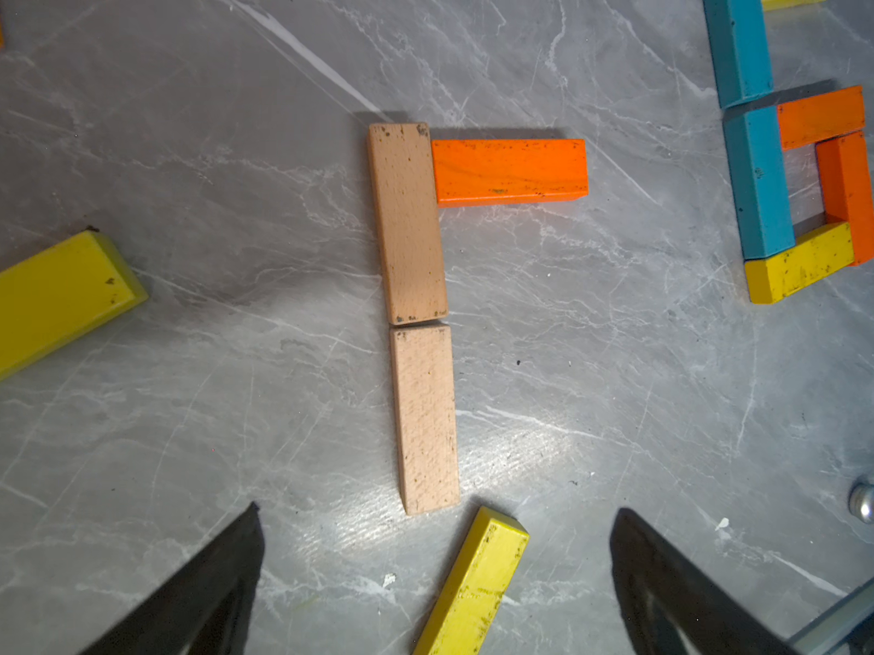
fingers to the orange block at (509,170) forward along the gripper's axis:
14.0 cm
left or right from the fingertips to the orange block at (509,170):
right
